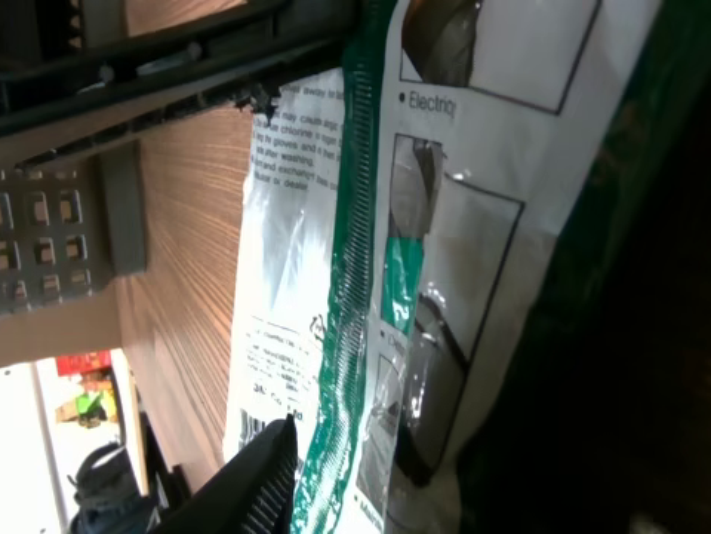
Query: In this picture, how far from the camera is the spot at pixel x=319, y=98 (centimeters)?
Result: 12.5
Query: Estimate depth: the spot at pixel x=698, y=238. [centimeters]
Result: 5.8
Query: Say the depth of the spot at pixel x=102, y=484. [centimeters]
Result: 220.3
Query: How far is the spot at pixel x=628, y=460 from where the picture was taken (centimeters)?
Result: 7.0
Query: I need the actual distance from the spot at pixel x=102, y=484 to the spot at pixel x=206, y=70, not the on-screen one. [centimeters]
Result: 257.9
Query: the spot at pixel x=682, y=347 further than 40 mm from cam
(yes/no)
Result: Yes.
